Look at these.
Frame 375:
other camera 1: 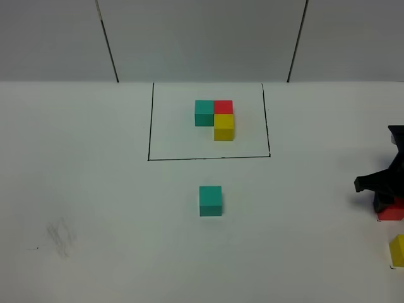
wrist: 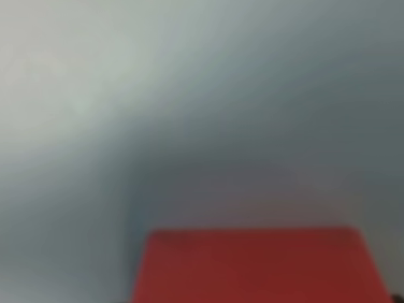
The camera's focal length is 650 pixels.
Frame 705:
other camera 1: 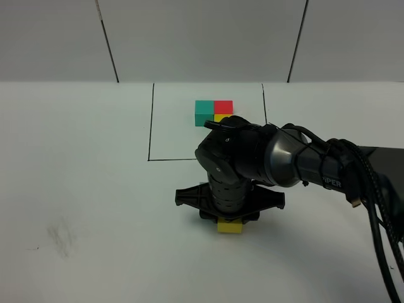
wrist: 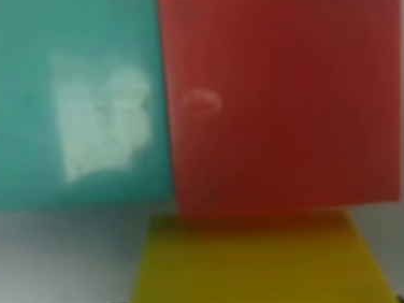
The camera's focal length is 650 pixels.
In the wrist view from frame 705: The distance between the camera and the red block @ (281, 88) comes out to 10.6 centimeters.
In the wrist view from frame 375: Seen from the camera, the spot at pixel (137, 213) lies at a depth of 12.9 centimeters.
